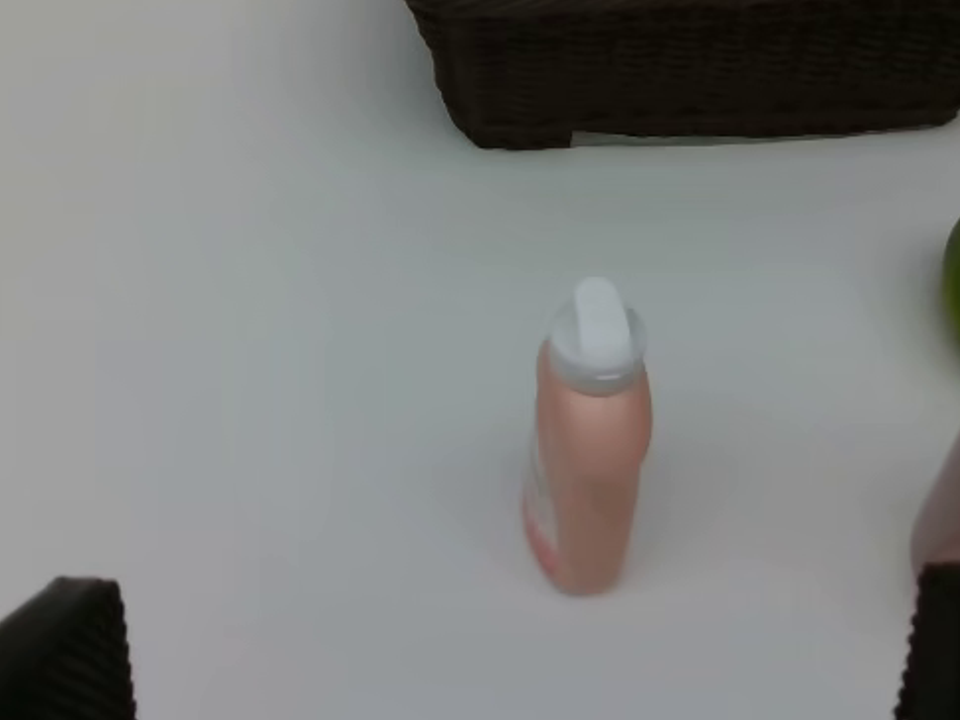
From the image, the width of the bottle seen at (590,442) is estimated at 3.4 centimeters.
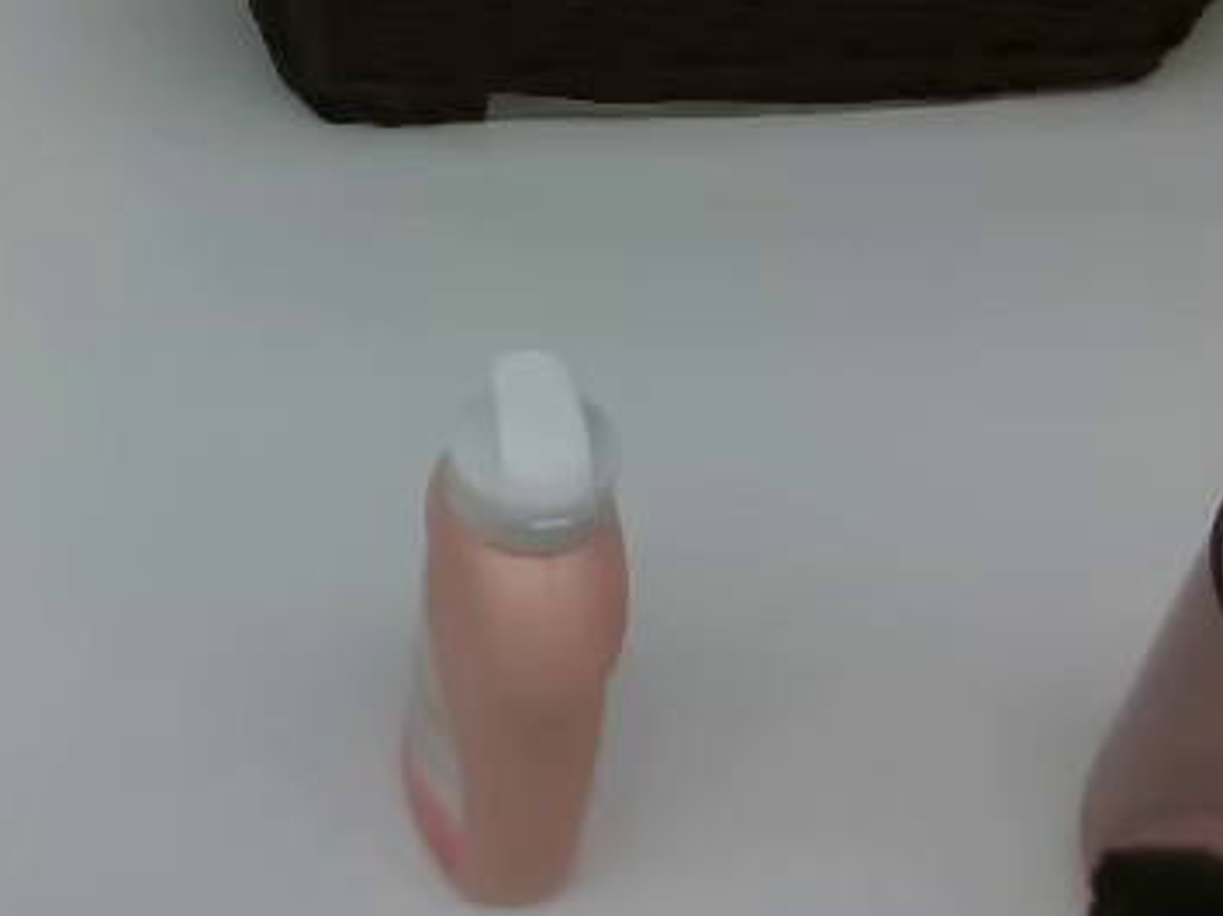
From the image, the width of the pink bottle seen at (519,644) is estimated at 3.4 centimeters.
